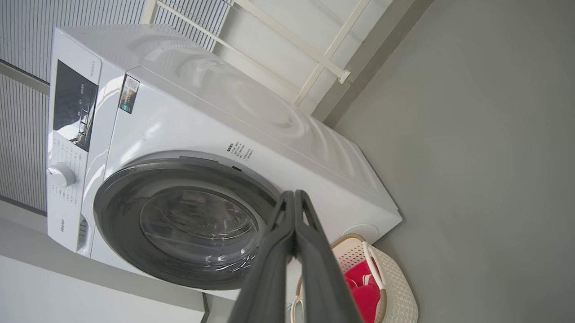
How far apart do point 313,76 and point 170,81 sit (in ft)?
2.86

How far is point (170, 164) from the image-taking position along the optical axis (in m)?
0.40

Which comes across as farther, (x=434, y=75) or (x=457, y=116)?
(x=434, y=75)

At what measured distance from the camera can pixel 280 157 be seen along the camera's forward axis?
1.474ft

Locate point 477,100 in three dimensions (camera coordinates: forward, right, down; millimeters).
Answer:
(539, 486, -152)

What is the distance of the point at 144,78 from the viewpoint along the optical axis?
376mm

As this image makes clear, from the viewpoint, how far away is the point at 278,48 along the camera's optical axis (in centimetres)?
115.0

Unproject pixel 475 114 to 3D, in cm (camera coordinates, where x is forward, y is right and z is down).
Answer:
(52.6, 46.8, -11.3)

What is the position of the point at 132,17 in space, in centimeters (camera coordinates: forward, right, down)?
(104.4, -73.8, -69.8)

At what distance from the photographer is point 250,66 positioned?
3.873ft

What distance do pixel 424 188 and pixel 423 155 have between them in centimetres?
10.5

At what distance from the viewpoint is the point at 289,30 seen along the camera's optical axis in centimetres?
106.9

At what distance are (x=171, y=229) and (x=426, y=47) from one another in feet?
3.56

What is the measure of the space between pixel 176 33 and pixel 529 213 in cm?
95.9

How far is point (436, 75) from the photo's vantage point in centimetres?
71.2

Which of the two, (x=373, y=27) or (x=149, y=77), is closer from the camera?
(x=149, y=77)

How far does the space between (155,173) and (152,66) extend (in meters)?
0.21

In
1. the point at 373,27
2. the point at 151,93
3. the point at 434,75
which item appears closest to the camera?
the point at 151,93

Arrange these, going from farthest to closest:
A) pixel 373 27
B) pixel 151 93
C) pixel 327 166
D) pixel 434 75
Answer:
pixel 373 27 → pixel 434 75 → pixel 327 166 → pixel 151 93

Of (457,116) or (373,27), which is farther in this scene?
(373,27)

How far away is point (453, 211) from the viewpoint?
0.47m

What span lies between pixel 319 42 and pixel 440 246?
1.08 meters

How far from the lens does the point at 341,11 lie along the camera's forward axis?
43.04 inches
